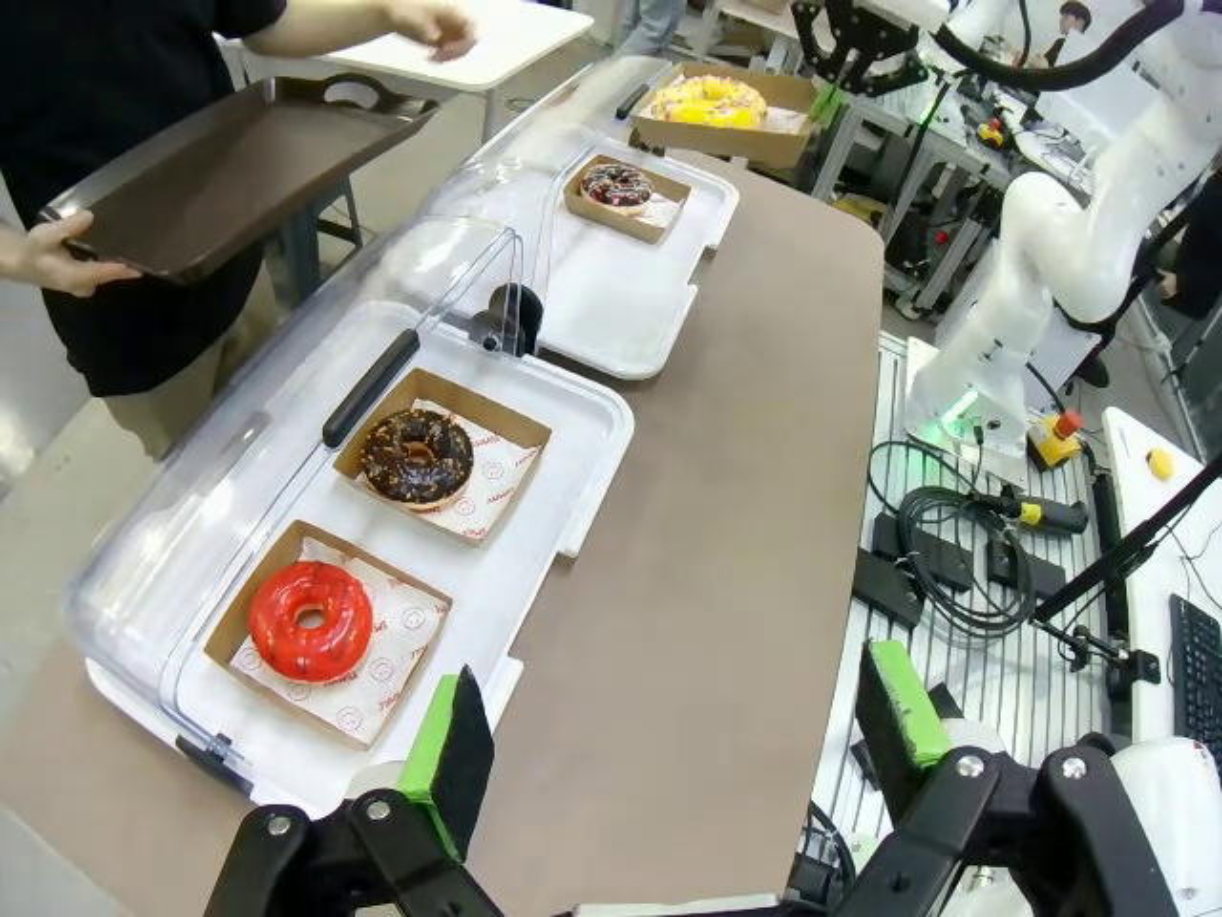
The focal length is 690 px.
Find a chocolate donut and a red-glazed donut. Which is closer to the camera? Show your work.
Chocolate donut: pixel (417, 459), depth ≈ 55.5 cm
Red-glazed donut: pixel (308, 654), depth ≈ 43.6 cm
Compare the depths: 43.6 < 55.5
Closer: red-glazed donut
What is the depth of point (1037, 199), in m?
0.76
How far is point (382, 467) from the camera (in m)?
0.54
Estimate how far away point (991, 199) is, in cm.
207.0
